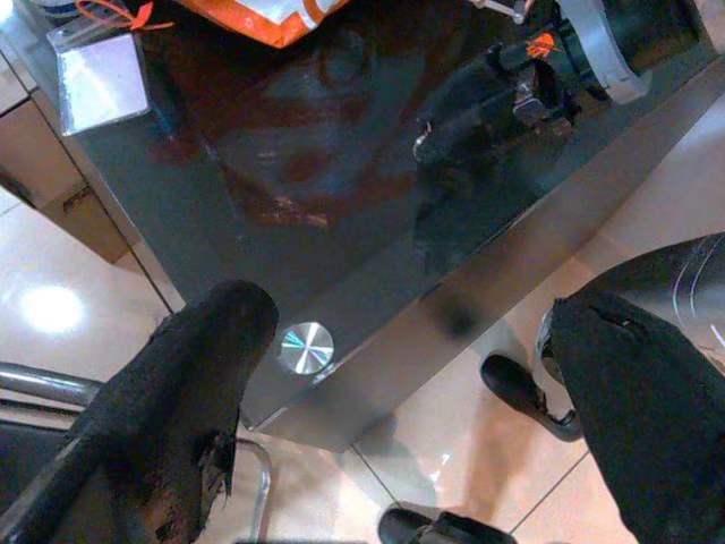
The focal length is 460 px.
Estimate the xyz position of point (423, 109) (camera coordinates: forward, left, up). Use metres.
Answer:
(0.295, -0.037, 0.109)

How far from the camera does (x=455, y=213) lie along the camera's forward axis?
275 millimetres

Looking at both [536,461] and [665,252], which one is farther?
[536,461]

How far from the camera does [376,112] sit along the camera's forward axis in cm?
30.2

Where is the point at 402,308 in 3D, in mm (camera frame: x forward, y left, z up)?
(258, -21, -18)

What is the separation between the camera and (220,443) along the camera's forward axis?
0.074 m

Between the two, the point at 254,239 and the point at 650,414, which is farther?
the point at 254,239

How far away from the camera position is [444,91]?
0.937 ft

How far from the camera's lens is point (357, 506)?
2.211 ft

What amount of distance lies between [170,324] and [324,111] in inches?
10.18

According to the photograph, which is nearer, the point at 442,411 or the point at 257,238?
the point at 257,238

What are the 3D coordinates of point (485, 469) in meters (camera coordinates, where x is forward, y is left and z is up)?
(0.684, -0.180, -0.290)

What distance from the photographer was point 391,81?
1.016 ft

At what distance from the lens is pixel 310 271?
0.879 feet

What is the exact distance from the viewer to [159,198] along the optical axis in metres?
0.285

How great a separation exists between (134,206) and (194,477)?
25.5 centimetres

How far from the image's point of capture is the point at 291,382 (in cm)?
24.4

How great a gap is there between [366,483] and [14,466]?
1.495 feet

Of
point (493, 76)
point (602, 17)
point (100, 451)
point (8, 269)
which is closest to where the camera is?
point (100, 451)

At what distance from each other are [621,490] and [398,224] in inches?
8.38

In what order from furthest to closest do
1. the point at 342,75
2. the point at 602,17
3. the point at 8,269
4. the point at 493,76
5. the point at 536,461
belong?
the point at 8,269
the point at 536,461
the point at 342,75
the point at 493,76
the point at 602,17

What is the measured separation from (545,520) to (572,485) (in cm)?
6.9
